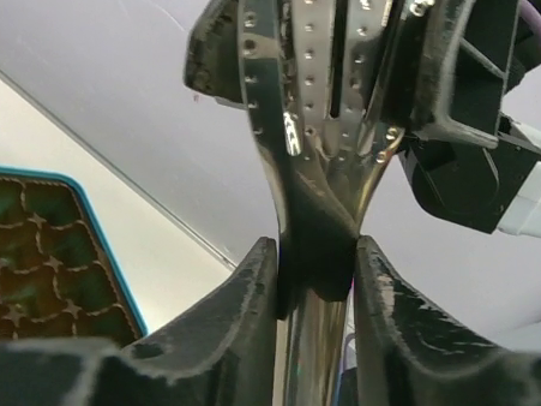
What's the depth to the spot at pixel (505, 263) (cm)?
Around 68.8 centimeters
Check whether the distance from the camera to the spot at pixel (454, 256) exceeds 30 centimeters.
Yes
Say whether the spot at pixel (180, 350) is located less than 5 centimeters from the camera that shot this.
No
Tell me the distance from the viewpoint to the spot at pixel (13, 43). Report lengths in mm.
Around 695 millimeters
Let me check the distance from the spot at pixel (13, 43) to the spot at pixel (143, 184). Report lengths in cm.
Around 24.2 centimeters
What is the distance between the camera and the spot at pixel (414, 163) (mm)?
Around 274 millimeters
